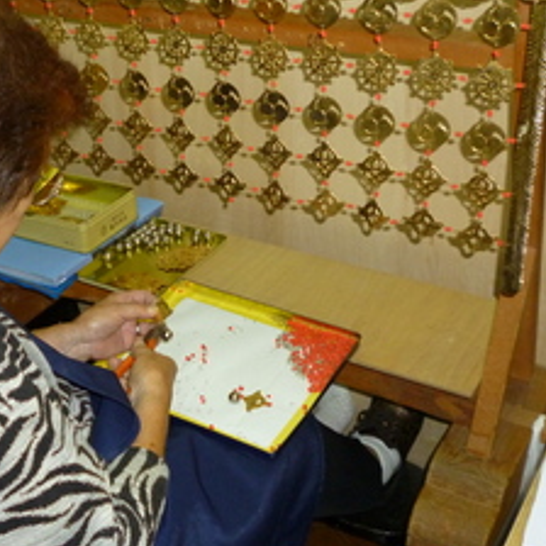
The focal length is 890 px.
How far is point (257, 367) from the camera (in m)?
1.27
